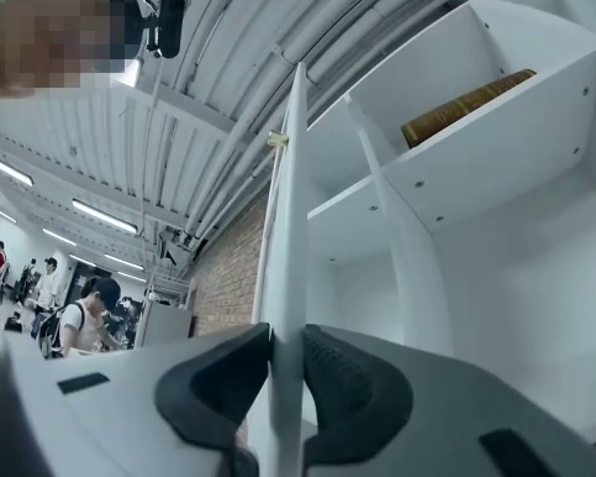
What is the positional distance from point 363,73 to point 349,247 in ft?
3.327

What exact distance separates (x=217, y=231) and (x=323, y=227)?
2410 mm

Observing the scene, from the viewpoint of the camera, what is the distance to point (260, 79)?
43.60 inches

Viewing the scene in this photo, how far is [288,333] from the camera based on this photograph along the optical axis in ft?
0.341

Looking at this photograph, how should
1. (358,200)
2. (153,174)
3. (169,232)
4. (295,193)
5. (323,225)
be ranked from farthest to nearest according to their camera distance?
(169,232) → (153,174) → (323,225) → (358,200) → (295,193)

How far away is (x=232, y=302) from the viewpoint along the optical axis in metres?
1.284

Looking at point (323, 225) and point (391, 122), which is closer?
point (323, 225)

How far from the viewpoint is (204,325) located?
5.433ft

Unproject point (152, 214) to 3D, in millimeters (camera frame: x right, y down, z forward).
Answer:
(-2219, -367, 2381)

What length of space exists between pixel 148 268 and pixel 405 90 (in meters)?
6.340

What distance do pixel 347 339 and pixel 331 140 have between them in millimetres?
557

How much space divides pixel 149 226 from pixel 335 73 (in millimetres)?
3792

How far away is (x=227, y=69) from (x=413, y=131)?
1512mm

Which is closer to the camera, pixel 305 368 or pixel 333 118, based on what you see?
pixel 305 368

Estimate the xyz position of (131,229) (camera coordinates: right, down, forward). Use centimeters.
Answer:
(-260.6, -14.2, 231.3)

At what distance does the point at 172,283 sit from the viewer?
8.320 ft

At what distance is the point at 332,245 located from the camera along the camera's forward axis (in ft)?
1.412

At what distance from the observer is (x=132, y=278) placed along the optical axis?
4.412 meters

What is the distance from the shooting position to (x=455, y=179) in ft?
0.765

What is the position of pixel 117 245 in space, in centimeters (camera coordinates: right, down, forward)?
(-461.5, 18.5, 361.9)

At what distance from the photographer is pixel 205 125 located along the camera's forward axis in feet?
4.042

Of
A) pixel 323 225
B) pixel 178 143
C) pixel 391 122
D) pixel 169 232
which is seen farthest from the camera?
pixel 169 232

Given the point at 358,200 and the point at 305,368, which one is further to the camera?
the point at 358,200
